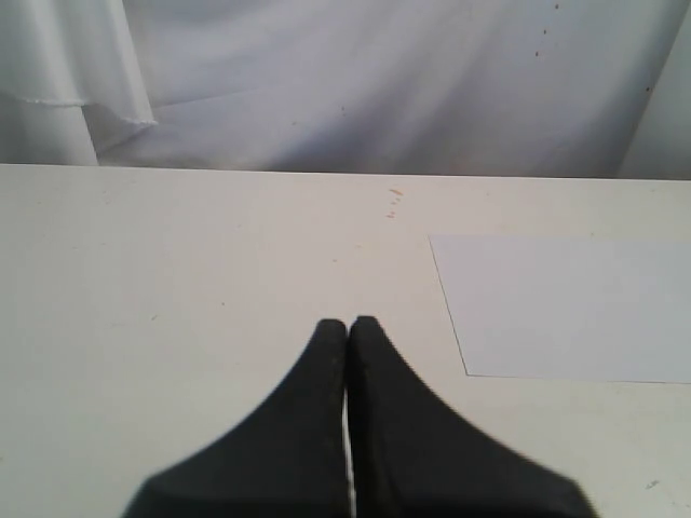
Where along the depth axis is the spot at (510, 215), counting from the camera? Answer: about 23.5 in
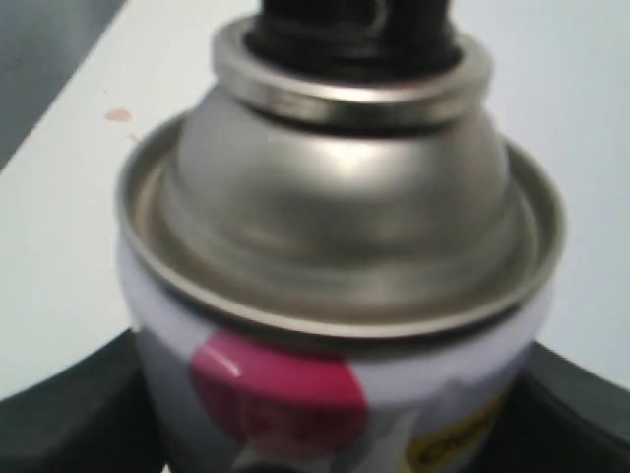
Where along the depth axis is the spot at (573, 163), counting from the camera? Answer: about 7.8 in
